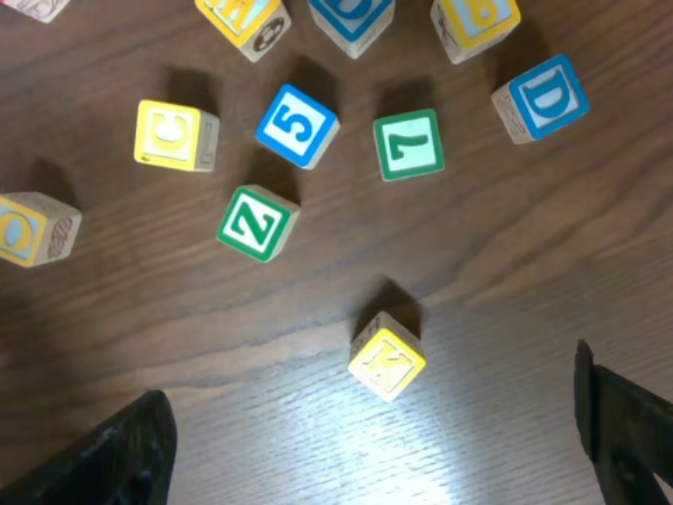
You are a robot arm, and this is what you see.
(1) you're the gripper. is the yellow block seen at <167, 125> less than 30 cm from your fingertips?
Solution: yes
